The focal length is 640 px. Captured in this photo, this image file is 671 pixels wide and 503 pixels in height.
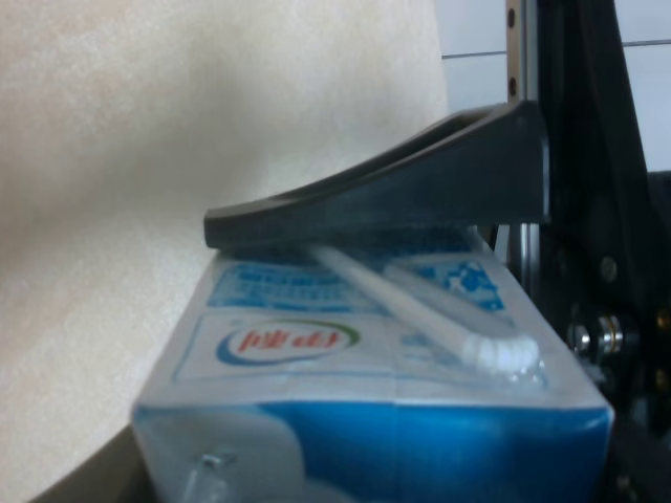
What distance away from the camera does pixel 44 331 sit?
298mm

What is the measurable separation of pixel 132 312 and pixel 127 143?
89 millimetres

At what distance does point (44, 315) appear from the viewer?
0.975 feet

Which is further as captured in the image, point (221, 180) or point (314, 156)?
point (314, 156)

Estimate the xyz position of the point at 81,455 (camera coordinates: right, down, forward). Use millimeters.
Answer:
(-127, 104, 324)

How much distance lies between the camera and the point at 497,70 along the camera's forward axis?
2.088 ft

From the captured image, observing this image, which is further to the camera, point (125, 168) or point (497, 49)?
point (497, 49)

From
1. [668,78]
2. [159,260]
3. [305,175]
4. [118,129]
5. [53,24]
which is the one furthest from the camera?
[668,78]

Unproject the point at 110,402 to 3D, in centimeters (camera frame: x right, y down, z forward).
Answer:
(-11.7, 8.1, 33.5)

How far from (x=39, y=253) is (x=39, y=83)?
0.07 m

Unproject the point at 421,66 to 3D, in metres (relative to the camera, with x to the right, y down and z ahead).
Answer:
(0.084, -0.174, 0.612)

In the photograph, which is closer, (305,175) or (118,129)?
(118,129)

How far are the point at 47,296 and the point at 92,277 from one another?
25 millimetres

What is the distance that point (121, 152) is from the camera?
1.059 ft

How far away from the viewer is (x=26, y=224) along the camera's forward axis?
0.28 m

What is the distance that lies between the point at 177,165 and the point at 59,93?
0.08 meters

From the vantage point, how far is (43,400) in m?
0.30

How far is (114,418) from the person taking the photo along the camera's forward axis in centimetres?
33.9

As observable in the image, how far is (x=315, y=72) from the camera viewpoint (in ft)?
1.51

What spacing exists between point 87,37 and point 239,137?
0.12 metres

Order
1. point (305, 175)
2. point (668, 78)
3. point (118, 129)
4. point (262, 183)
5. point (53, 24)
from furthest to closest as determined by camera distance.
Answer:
point (668, 78), point (305, 175), point (262, 183), point (118, 129), point (53, 24)

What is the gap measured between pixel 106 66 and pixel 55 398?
0.530ft

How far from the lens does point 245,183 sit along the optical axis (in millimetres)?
407
